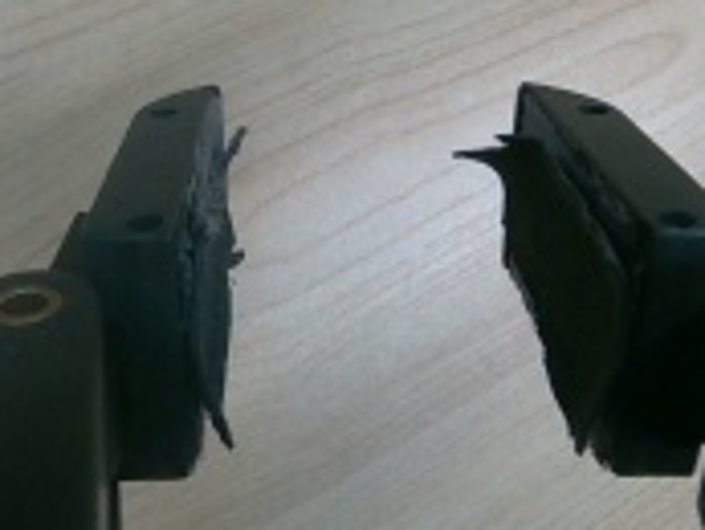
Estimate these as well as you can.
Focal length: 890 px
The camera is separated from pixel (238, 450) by 16 centimetres.
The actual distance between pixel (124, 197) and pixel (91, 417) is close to 3 centimetres.
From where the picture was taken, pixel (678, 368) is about 8 centimetres away.
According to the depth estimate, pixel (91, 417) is 6 centimetres from the camera.
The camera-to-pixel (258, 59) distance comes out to 16 centimetres.
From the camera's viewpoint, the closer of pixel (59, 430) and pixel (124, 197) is pixel (59, 430).
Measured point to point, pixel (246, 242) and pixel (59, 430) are 10 centimetres apart.
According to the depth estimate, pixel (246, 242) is 16 centimetres from the camera.
